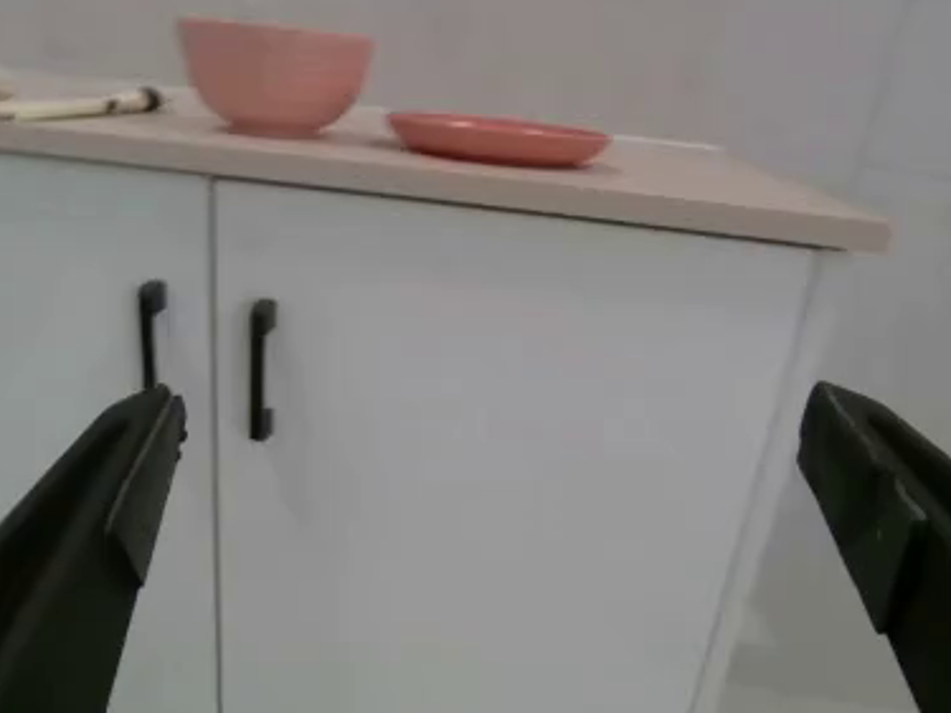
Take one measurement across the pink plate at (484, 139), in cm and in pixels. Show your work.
Physical size ≈ 14.6 cm
Edge pixels: (395, 130), (599, 151)
Size in the image = sqrt((599 - 395)^2 + (151 - 130)^2) = 205 px
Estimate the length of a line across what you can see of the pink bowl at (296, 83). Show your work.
Physical size ≈ 12.3 cm
Edge pixels: (188, 71), (359, 90)
Size in the image = sqrt((359 - 188)^2 + (90 - 71)^2) = 172 px
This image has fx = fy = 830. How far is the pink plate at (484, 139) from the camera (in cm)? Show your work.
Depth = focal length * physical size / size in the image = 830 * 14.6 / 205 = 59.1 cm
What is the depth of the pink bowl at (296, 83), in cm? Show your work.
Depth = focal length * physical size / size in the image = 830 * 12.3 / 172 = 59.4 cm
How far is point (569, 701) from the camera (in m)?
0.660
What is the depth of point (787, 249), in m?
0.505
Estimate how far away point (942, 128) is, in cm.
99.8
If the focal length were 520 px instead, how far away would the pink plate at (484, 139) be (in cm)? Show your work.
Depth = focal length * physical size / size in the image = 520 * 14.6 / 205 = 37.0 cm
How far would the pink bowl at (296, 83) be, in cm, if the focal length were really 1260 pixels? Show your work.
Depth = focal length * physical size / size in the image = 1260 * 12.3 / 172 = 90.1 cm
